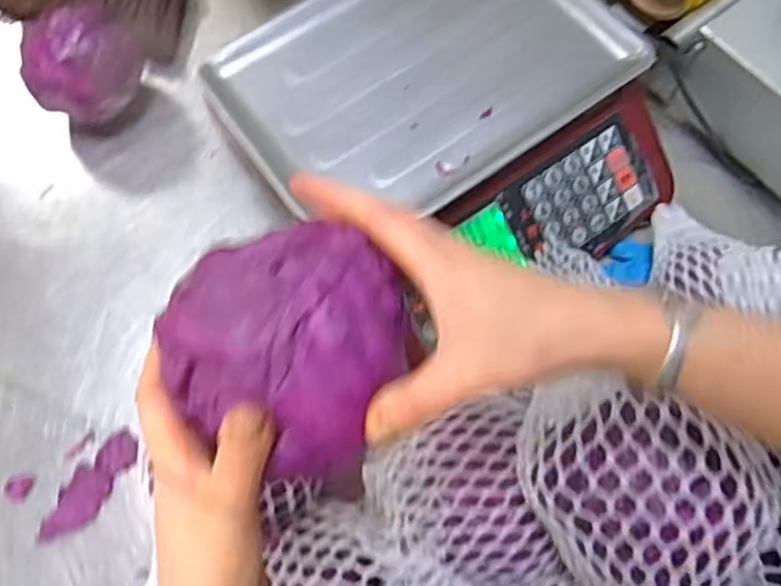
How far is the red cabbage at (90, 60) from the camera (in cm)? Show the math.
Edges: (89, 4), (89, 131)
True size ≈ 12.6 cm
Size in pixels = 131 − 4 = 127 px
Focal length ≈ 670 px
Depth = focal length × true size ÷ size in pixels = 670 × 12.6 ÷ 127 = 66.5 cm
